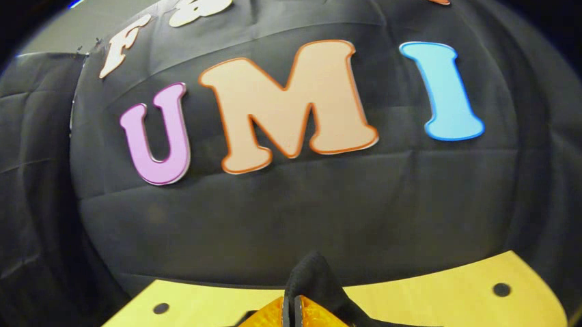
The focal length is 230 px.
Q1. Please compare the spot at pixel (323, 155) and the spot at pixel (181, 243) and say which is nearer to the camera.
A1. the spot at pixel (323, 155)

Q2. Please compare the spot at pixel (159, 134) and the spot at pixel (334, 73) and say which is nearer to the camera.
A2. the spot at pixel (334, 73)

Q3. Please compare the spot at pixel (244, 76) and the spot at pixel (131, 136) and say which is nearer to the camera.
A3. the spot at pixel (244, 76)

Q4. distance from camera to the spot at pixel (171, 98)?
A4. around 515 mm

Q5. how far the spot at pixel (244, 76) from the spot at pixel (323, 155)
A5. around 267 mm

